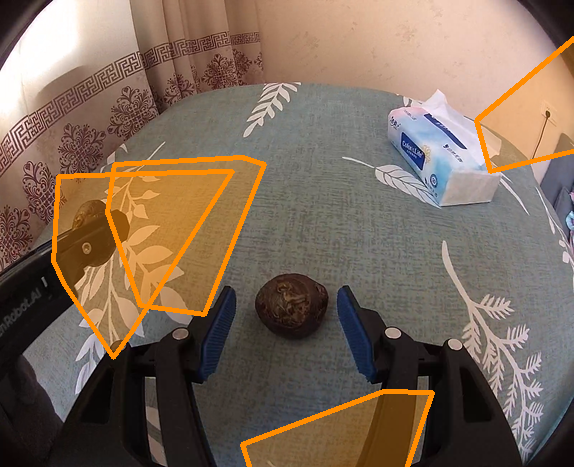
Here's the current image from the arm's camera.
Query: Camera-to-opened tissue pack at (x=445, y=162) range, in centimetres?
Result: 14.6 cm, roughly.
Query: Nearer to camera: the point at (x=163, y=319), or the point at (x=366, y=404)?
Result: The point at (x=366, y=404) is the nearer one.
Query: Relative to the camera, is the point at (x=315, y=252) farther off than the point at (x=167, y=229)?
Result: no
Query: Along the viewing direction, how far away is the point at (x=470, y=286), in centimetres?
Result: About 12.1 cm from the camera.
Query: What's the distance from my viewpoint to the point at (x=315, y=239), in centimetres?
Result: It's about 16.0 cm away.
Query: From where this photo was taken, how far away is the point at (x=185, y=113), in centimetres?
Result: 33.0 cm or so.
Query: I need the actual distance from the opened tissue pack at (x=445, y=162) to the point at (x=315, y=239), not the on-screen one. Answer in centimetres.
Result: About 13.5 cm apart.
